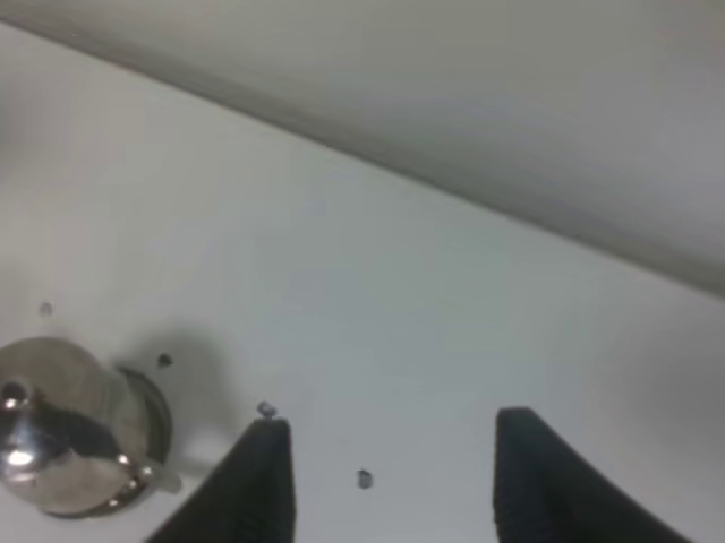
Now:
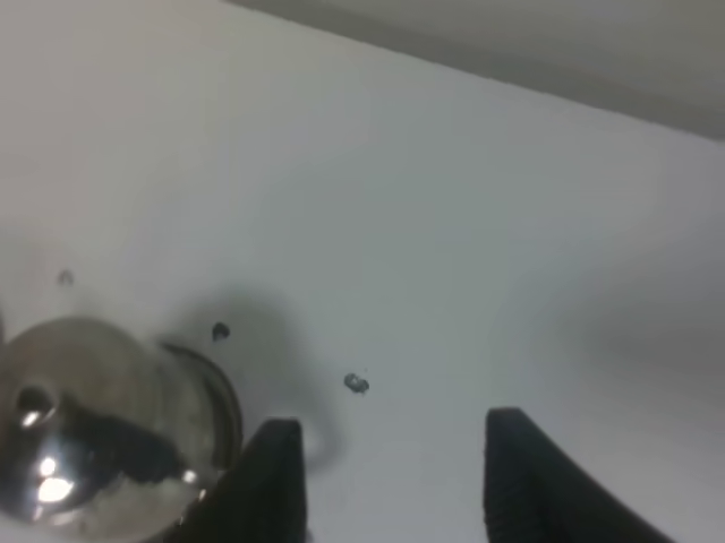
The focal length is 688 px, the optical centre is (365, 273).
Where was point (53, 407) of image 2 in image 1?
[27, 398]
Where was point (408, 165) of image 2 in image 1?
[329, 243]
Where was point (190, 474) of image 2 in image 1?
[124, 458]
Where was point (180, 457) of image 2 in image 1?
[117, 445]
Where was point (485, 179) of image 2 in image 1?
[387, 260]
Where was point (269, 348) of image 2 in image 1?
[201, 377]
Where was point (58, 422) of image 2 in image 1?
[29, 409]
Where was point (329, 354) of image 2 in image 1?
[247, 385]
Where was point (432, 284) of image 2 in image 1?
[335, 337]
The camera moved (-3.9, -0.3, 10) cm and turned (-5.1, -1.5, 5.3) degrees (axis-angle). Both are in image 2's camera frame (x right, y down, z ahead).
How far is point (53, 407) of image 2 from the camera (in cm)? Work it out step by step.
Match in image 1: (27, 398)
Lens distortion: small
Corrected for the turn = (27, 398) rotated by (5.1, 1.5, -5.3) degrees = (63, 363)
Shift in y = 363 - 407 = -44 px
Pixels from centre = 363 - 273 = 90 px
Depth = (focal length * move down - pixels from centre * move ahead) / shift = (688 * (-0.3) - 90 * 10) / (-44) = (-206.4 - 900) / (-44) = -1106.4 / (-44) = 25.1 cm
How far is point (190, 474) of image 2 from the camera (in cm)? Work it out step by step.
Match in image 1: (124, 458)
Lens distortion: small
Corrected for the turn = (124, 458) rotated by (5.1, 1.5, -5.3) degrees = (164, 412)
Shift in y = 412 - 474 = -62 px
Pixels from centre = 412 - 273 = 139 px
Depth = (focal length * move down - pixels from centre * move ahead) / shift = (688 * (-0.3) - 139 * 10) / (-62) = (-206.4 - 1390) / (-62) = -1596.4 / (-62) = 25.7 cm
